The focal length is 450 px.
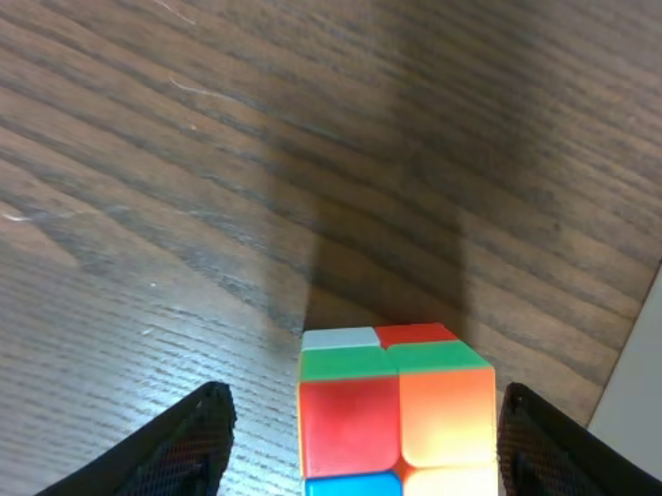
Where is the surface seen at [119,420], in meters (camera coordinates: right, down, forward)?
(-0.072, 0.059, 0.156)

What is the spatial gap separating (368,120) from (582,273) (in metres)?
0.096

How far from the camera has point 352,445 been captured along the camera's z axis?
0.355 ft

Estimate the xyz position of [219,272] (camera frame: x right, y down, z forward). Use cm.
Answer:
(-3.7, 0.8, 15.4)

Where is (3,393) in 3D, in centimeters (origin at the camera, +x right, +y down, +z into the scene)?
(-10.8, 4.8, 15.4)

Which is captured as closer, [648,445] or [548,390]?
[648,445]

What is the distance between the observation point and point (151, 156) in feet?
0.498

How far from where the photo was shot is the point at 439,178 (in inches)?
6.14

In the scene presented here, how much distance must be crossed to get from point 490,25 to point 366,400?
13.3cm

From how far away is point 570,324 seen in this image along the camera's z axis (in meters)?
0.161

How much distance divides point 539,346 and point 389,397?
82 millimetres

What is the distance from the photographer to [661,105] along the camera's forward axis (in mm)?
158

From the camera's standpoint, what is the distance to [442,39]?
15.4cm

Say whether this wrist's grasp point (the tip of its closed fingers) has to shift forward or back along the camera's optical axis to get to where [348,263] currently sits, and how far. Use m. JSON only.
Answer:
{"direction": "forward", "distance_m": 0.061}

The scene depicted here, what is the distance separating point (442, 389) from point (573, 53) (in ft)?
0.428

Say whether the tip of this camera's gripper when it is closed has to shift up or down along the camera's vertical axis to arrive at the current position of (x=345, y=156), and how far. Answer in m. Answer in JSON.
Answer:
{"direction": "up", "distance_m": 0.065}

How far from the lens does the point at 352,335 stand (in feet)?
0.477

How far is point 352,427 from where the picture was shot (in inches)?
4.25

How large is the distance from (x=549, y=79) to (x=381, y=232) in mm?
82

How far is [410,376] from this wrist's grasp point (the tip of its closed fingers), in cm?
2.0

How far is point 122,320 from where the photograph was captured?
15.4cm

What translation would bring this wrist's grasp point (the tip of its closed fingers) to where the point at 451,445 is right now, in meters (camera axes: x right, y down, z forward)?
(0.025, 0.015, 0.014)

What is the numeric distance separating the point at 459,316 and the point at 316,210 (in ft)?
0.209
